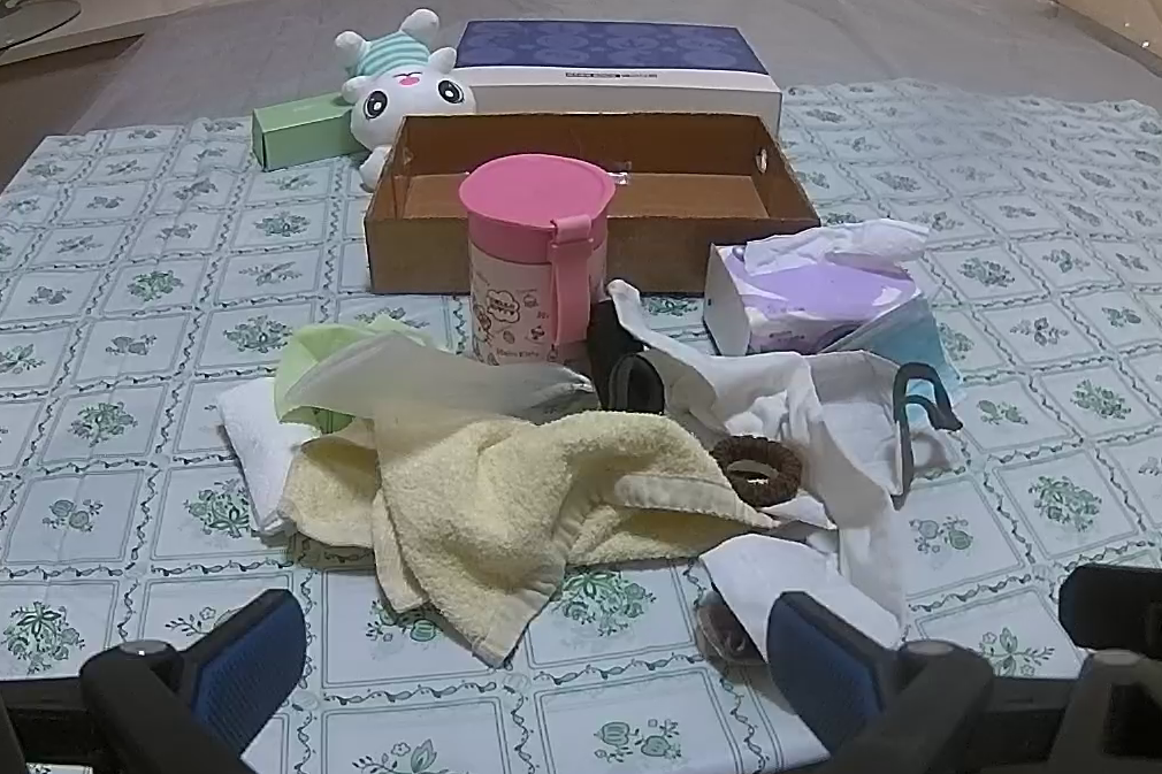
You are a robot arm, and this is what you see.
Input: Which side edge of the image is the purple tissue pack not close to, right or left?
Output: Left.
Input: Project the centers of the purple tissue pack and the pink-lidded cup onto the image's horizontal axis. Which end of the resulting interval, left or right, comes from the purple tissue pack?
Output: Right.
